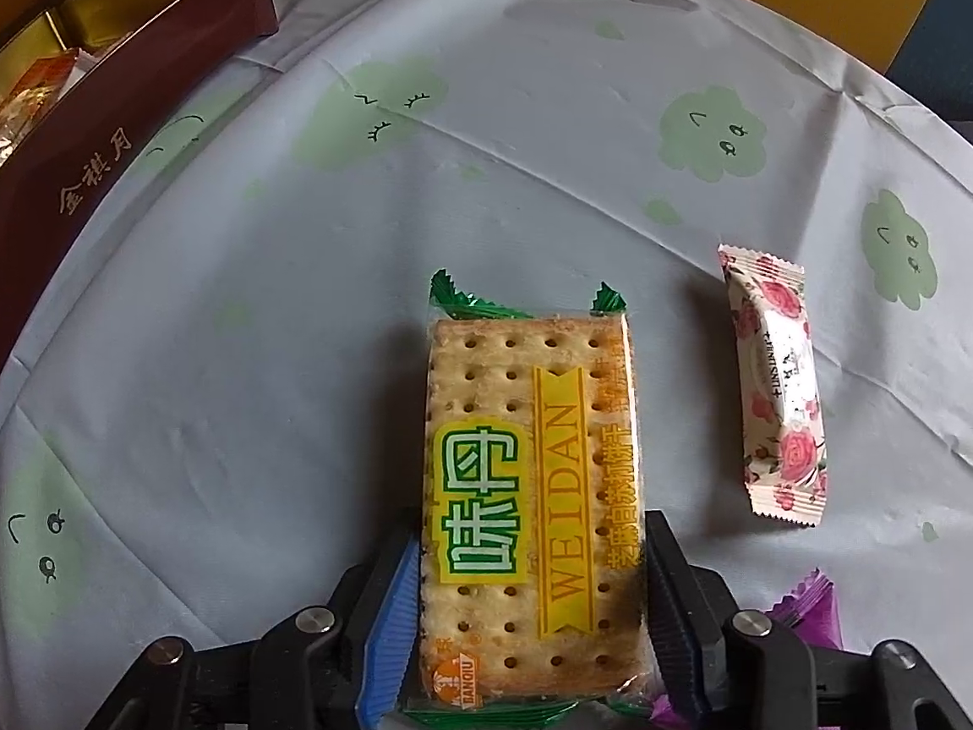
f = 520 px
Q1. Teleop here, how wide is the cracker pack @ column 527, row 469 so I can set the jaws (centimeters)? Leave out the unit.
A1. 4.6

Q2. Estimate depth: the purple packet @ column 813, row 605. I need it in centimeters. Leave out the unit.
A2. 10.3

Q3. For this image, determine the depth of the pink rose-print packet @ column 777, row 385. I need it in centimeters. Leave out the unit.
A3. 12.7

